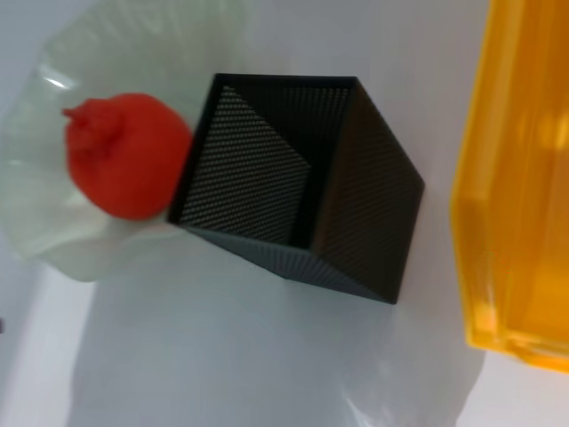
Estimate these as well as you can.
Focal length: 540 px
the surface at (109,374) vs the surface at (390,273) closest - the surface at (390,273)
the surface at (189,304) depth estimate - 34.5 centimeters
dist the surface at (189,304) to the surface at (498,311) - 20.5 centimeters
sensor-to-surface at (437,333) distance - 27.0 centimeters
the surface at (498,311) camera distance - 19.7 centimeters
the surface at (352,56) camera depth - 34.8 centimeters
the surface at (109,374) to the surface at (390,273) straight line - 20.4 centimeters
sensor-to-surface at (175,166) distance - 35.3 centimeters
